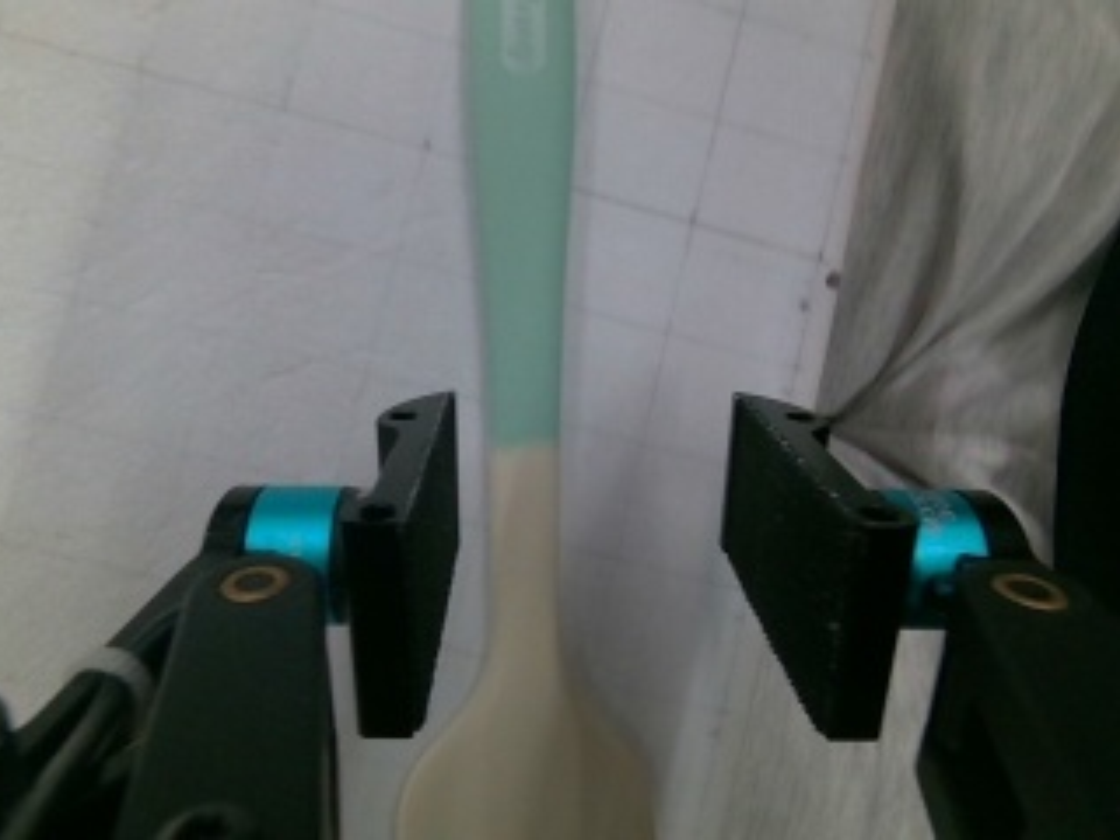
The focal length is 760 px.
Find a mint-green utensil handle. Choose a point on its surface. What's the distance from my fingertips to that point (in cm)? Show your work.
Where the fingertips would meet: pixel (586, 470), depth: about 11.4 cm
Mint-green utensil handle: pixel (530, 61), depth: about 13.0 cm
Ahead = object depth - fingertip depth = 13.0 - 11.4 = 1.6 cm
Right of the fingertips: about -0.8 cm
Down from the fingertips: about -6.9 cm
Total distance = sqrt(ahead^2 + right^2 + down^2) = sqrt(1.6^2 + (-0.8)^2 + (-6.9)^2) = 7.1 cm
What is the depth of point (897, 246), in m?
0.221
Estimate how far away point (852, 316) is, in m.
0.236
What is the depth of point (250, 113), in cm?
12.6
